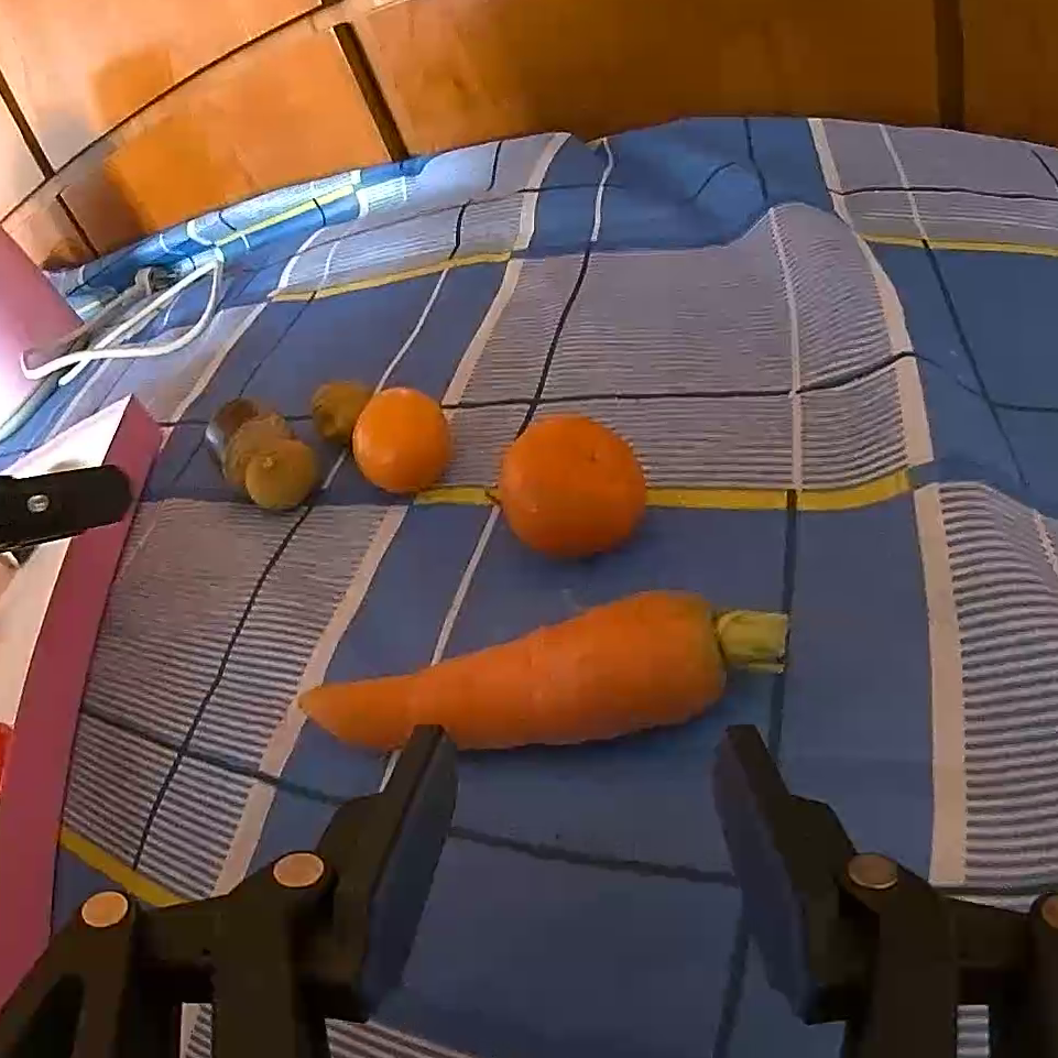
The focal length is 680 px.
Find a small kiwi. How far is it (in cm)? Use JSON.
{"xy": [282, 469], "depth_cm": 23.3}
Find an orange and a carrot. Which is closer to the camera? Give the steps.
Orange: pixel (570, 479), depth: about 18.0 cm
Carrot: pixel (650, 657), depth: about 14.3 cm
Compare the depths: 14.3 < 18.0
Closer: carrot
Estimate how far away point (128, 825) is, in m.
0.168
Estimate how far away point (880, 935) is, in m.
0.062
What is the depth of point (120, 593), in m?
0.238
